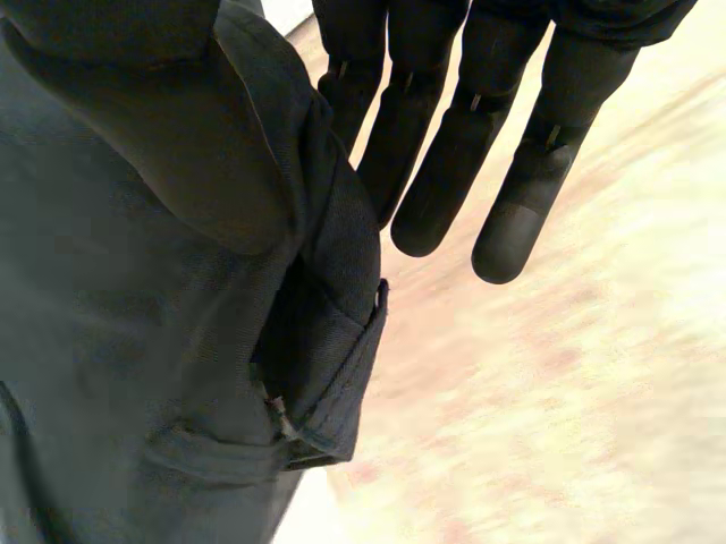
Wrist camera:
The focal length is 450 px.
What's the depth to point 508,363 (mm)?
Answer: Point 508,363 sits about 602 millimetres away.
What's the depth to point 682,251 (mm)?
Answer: Point 682,251 sits about 549 millimetres away.
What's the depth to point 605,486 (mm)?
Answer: Point 605,486 sits about 528 millimetres away.
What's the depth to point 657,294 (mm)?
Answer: Point 657,294 sits about 550 millimetres away.
